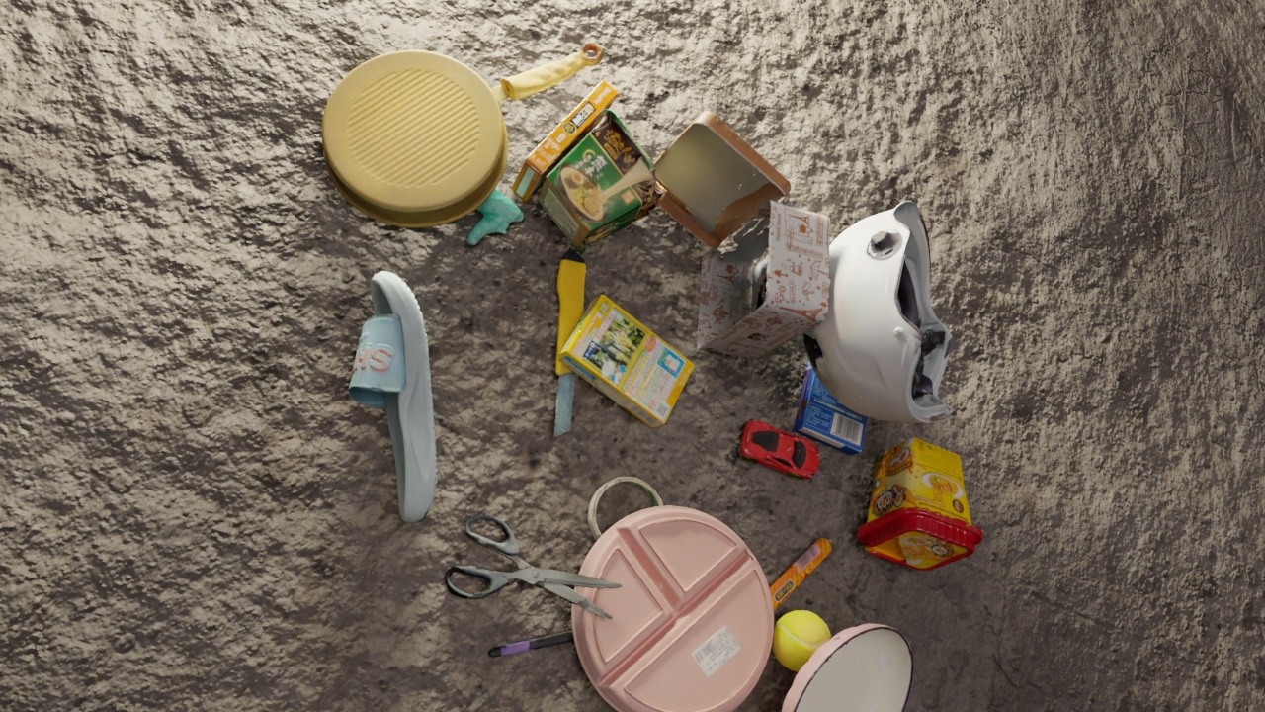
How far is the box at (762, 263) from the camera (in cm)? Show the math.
Edges: (704, 112), (768, 352)
True size: about 28.4 cm
Size in pixels = sqrt((768 - 704)^2 + (352 - 112)^2) = 248 px
Focal length: about 910 px
Distance from the camera = focal length * true size / size in pixels = 910 * 28.4 / 248 = 104.2 cm
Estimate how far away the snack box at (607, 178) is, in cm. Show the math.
Edges: (550, 218), (641, 147)
True size: about 13.1 cm
Size in pixels = sqrt((641 - 550)^2 + (218 - 147)^2) = 115 px
Distance from the camera = focal length * true size / size in pixels = 910 * 13.1 / 115 = 103.7 cm
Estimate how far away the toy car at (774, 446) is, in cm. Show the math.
Edges: (740, 435), (819, 464)
True size: about 9.9 cm
Size in pixels = sqrt((819 - 740)^2 + (464 - 435)^2) = 84 px
Distance from the camera = focal length * true size / size in pixels = 910 * 9.9 / 84 = 107.2 cm
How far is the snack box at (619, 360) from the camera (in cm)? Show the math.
Edges: (576, 324), (678, 397)
True size: about 14.0 cm
Size in pixels = sqrt((678 - 576)^2 + (397 - 324)^2) = 125 px
Distance from the camera = focal length * true size / size in pixels = 910 * 14.0 / 125 = 101.9 cm
